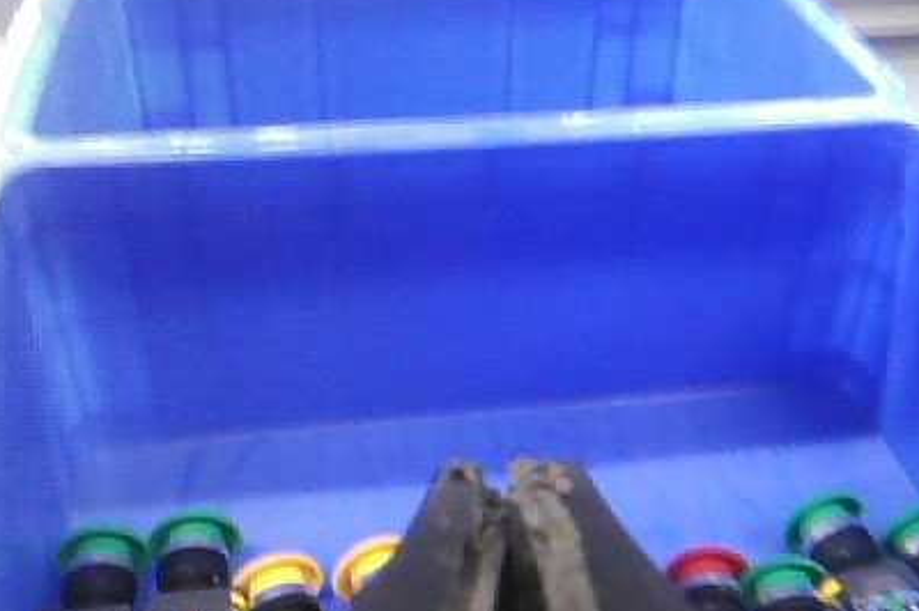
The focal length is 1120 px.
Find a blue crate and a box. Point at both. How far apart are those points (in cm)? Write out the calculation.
Blue crate: pixel (747, 315), depth ≈ 57.8 cm
Box: pixel (196, 28), depth ≈ 77.9 cm
Offset across the image ≈ 38.8 cm
Depth offset = 77.9 − 57.8 = 20.1 cm
Distance = √(offset across the image² + depth offset²) = √(38.8² + 20.1²) = 43.7 cm
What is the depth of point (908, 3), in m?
1.230
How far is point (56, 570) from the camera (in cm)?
47.3
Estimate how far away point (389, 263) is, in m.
0.522
